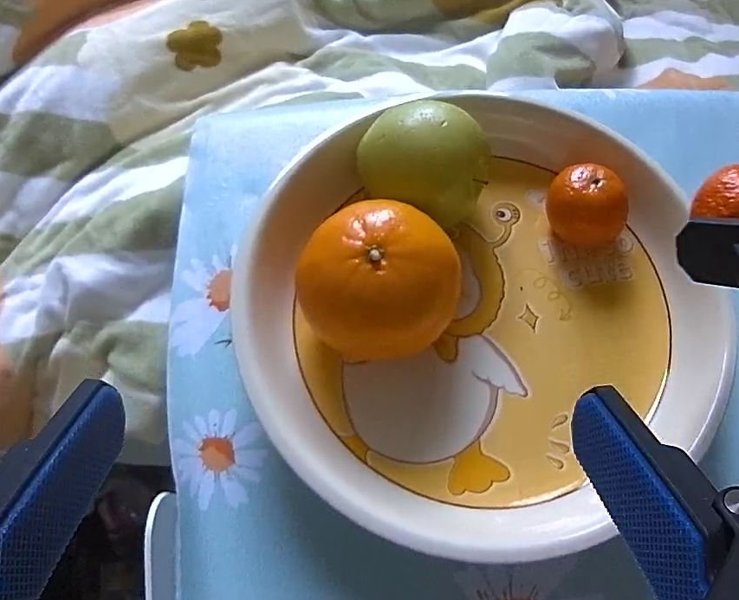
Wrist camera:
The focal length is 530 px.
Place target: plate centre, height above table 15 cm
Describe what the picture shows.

A gripper is held over a cartoon duck plate with round green and orange fruits on it, resting on a light blue floral surface beside striped bedding.

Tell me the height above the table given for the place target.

The height given for the place target is 15 cm.

Would you say the green apple at (424, 159) lies more than 5 inches from where the camera is? Return a boolean.

True

Compare the depth of pixel (352, 83) and pixel (224, 492); which is closer to the camera?

Pixel (224, 492)

Report the depth value at pixel (237, 132). Round it. Say it as you would aloud.

Eleven inches

In terms of distance to the camera, which is greater: pixel (174, 13) or pixel (39, 424)?

Pixel (174, 13)

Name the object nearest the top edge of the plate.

A round green fruit

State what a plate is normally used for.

It is normally used for holding or serving food.

